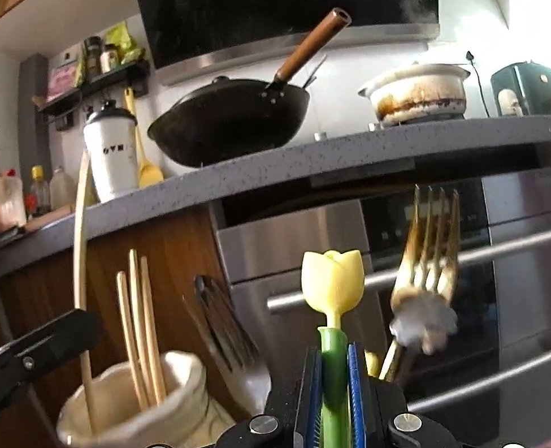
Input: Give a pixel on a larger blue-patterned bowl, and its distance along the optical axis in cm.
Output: No larger blue-patterned bowl in view.
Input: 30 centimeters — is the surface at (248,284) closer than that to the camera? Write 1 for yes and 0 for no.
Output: 0
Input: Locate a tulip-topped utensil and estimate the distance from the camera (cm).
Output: (334,283), 14.7 centimeters
